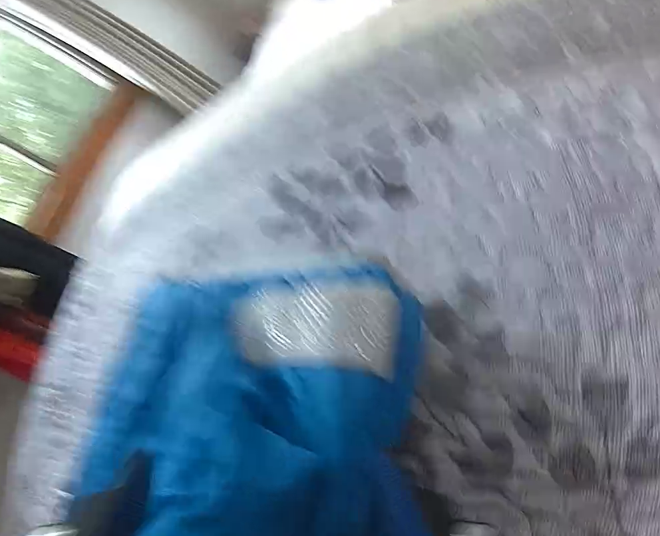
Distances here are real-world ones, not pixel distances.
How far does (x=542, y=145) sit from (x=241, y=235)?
0.305 m

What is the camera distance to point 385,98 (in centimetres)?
38.8

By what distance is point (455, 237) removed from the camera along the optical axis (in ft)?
0.831

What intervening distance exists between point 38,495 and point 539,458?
71.8 cm

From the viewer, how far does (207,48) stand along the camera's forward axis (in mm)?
2285

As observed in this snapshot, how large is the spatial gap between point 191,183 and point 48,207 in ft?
4.132

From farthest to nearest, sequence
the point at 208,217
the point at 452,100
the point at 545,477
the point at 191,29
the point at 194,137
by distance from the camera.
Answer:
the point at 191,29
the point at 194,137
the point at 208,217
the point at 452,100
the point at 545,477

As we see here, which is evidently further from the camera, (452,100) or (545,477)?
(452,100)

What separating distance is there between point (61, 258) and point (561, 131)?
1.419m

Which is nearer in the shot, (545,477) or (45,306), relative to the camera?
(545,477)

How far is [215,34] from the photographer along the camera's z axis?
7.799ft

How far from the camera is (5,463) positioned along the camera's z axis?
3.359 ft

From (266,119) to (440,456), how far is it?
500 millimetres

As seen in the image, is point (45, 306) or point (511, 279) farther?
point (45, 306)

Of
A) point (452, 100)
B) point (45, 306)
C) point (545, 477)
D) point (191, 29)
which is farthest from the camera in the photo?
point (191, 29)

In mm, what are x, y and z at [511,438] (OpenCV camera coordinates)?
(91, 77, 171)

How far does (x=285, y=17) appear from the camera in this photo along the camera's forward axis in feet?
6.692

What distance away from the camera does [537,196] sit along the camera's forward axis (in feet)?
0.755

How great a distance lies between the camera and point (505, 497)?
0.157m

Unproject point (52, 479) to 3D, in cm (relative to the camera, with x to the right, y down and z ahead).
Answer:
(-42.3, 31.3, 45.5)

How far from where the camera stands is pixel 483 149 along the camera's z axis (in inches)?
10.83

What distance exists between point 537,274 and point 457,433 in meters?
0.097

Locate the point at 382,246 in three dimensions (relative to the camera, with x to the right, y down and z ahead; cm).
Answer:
(3.7, -1.6, 29.0)
